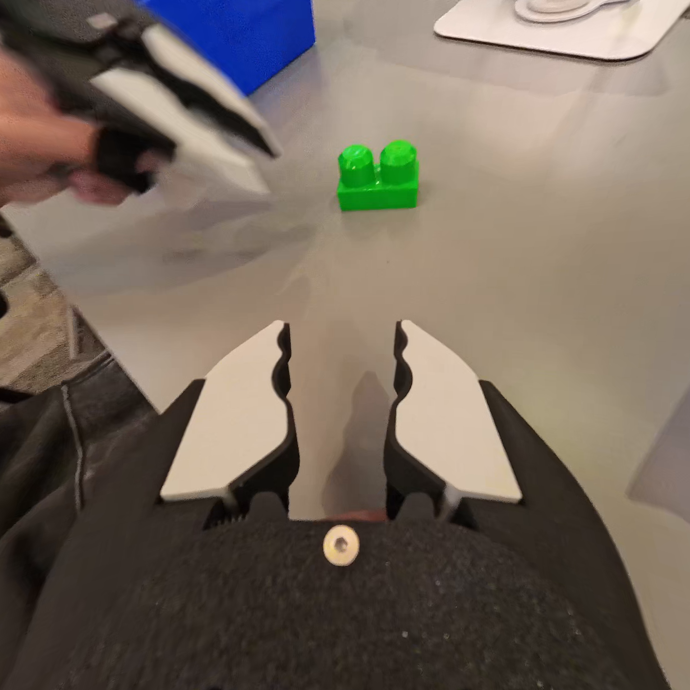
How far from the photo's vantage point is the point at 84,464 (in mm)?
250

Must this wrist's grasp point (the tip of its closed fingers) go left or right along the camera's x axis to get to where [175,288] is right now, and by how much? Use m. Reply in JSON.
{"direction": "left", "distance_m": 0.141}

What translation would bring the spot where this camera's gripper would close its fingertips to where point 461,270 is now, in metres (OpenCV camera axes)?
(0.083, -0.043, 0.061)

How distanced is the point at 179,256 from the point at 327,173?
0.512 ft

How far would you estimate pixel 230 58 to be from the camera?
321 mm

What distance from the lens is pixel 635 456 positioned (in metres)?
0.142

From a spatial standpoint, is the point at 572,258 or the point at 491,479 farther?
the point at 572,258

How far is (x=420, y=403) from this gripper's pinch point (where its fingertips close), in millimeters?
70

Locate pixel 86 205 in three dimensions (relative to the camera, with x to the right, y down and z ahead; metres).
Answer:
(-0.283, -0.153, 0.316)

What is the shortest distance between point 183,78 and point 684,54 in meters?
0.422

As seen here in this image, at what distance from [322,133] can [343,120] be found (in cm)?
2.8

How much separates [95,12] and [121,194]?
0.097 meters

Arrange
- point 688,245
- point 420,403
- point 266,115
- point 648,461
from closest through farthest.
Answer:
point 420,403, point 648,461, point 688,245, point 266,115

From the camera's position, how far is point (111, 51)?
0.150 meters

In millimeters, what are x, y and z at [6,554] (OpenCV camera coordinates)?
(-217, 134, 185)

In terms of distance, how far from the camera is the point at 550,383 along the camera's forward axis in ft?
0.535

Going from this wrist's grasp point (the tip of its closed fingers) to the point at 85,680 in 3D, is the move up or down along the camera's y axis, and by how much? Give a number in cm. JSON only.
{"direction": "down", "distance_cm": 5.2}

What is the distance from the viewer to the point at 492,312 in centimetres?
18.7

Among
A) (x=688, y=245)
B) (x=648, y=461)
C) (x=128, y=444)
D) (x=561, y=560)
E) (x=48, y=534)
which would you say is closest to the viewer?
(x=561, y=560)

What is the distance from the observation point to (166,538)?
0.053 meters

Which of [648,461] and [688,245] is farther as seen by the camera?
[688,245]

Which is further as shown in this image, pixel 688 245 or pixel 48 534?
pixel 48 534

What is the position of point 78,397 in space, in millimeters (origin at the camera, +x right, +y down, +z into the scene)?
(-264, 52, 287)

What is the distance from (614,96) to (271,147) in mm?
300

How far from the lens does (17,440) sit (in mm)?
255

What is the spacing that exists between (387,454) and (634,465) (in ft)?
0.485

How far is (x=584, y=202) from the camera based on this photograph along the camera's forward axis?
0.692 feet
